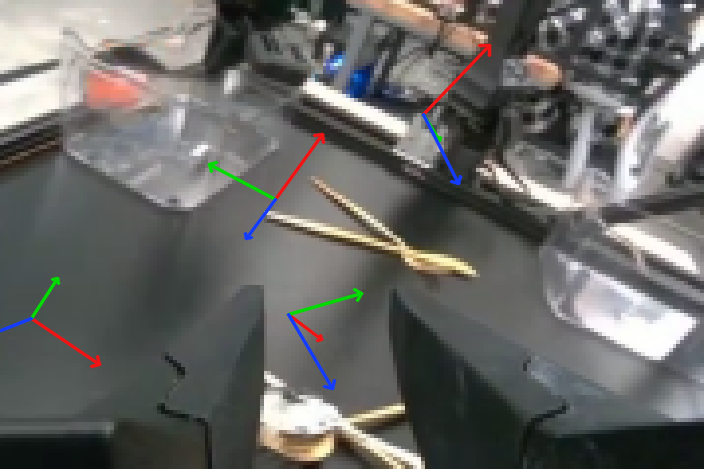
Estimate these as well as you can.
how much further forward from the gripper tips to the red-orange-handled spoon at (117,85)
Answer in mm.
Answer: Looks like 368mm.
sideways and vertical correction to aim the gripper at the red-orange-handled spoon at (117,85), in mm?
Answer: 146mm left and 4mm up in the gripper's frame.
